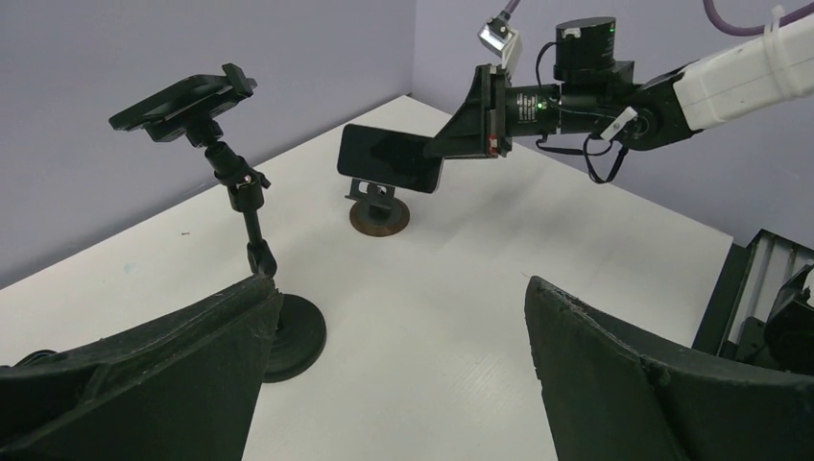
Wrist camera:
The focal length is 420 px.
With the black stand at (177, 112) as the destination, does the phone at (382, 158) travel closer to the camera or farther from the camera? closer
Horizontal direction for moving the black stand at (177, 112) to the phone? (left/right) right
